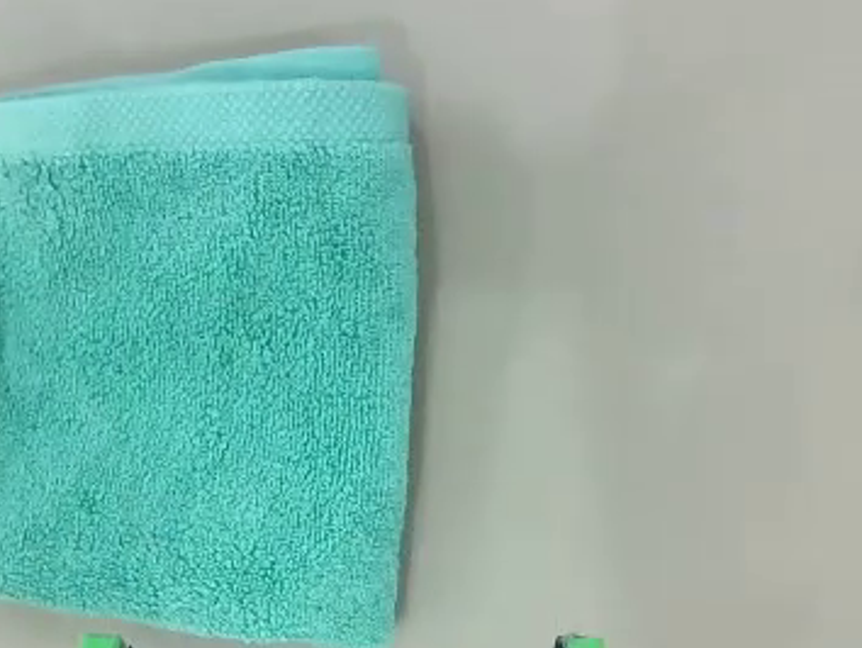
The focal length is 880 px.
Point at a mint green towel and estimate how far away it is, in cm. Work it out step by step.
Pixel: (166, 259)
Edge pixels: (146, 622), (172, 74)
Span in the image = √((172 − 146)² + (622 − 74)²) = 549 px
Real span ≈ 17.1 cm
Distance = focal length × real span ÷ span in the image = 880 × 17.1 ÷ 549 = 27.4 cm
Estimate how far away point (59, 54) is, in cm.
28.0
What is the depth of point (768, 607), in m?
0.25
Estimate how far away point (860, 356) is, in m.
0.23
